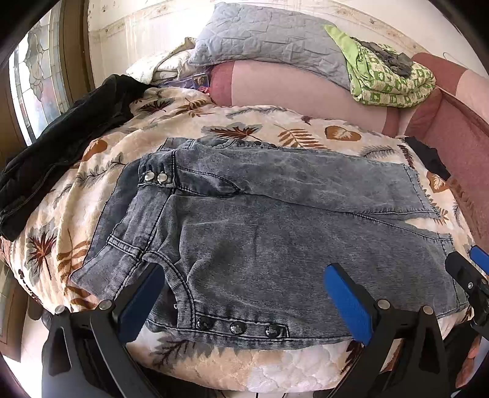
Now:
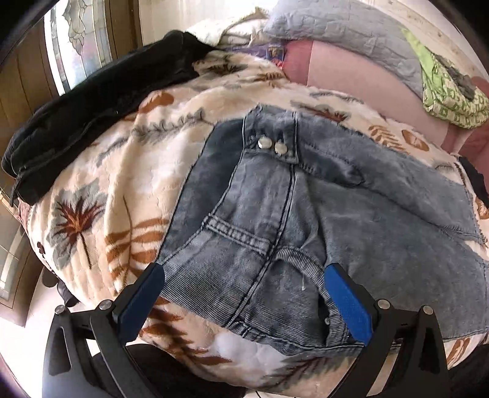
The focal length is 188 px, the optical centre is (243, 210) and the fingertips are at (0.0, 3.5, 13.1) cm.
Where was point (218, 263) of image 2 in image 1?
[109, 265]
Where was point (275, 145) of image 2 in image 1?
[158, 176]
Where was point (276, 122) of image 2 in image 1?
[160, 157]
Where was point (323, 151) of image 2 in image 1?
[195, 171]
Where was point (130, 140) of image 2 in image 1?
[73, 185]
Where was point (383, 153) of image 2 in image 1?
[266, 157]
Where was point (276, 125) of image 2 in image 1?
[160, 160]
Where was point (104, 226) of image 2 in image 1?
[56, 249]
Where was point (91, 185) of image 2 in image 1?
[50, 223]
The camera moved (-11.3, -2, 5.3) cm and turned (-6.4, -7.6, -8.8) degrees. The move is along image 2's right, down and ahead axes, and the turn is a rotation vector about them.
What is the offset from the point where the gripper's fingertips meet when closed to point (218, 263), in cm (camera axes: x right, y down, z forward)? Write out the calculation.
In image 1: (109, 265)
Lens distortion: too large to triangulate
Depth by eye ≈ 13.4 cm
Right of the camera ≈ -1.9 cm
Down from the camera ≈ 3.9 cm
Offset = (right, down, depth) - fingertips = (-1.9, 3.9, 13.4) - (0.0, 3.5, 13.1) = (-1.9, 0.4, 0.3) cm
Between the fingers? yes
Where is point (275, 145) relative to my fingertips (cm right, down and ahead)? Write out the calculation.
In image 1: (158, 176)
Lens distortion: too large to triangulate
Depth by eye ≈ 19.9 cm
Right of the camera ≈ 3.6 cm
Down from the camera ≈ -7.3 cm
Offset = (right, down, depth) - fingertips = (3.6, -7.3, 19.9) - (0.0, 3.5, 13.1) = (3.6, -10.8, 6.8) cm
Between the fingers? no
